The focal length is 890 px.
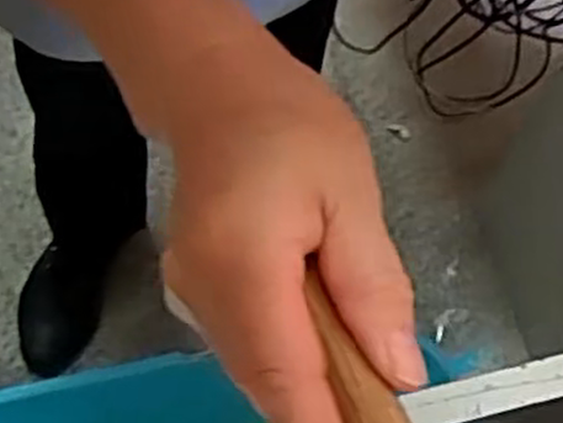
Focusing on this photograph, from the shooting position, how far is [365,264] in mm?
234

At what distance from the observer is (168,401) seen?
75.6 cm

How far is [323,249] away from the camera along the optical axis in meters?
0.238

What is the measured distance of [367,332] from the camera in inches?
9.05

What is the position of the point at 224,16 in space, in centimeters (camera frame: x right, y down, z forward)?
(-1.8, -6.0, 27.9)

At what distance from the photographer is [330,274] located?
0.237m

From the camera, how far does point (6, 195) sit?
1.087 meters

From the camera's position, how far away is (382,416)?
0.222 meters

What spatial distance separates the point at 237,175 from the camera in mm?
232

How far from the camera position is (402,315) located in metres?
0.233
